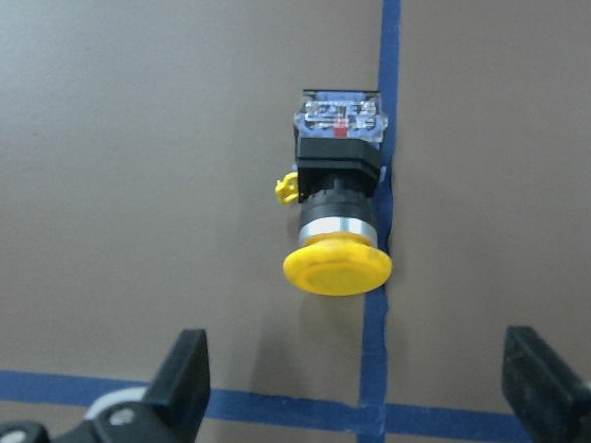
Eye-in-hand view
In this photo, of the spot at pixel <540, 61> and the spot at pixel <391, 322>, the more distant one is the spot at pixel <540, 61>.
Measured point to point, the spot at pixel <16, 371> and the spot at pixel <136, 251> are 60 mm apart.
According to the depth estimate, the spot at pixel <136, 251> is 201 mm from the camera.
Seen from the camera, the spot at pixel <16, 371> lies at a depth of 181 mm.
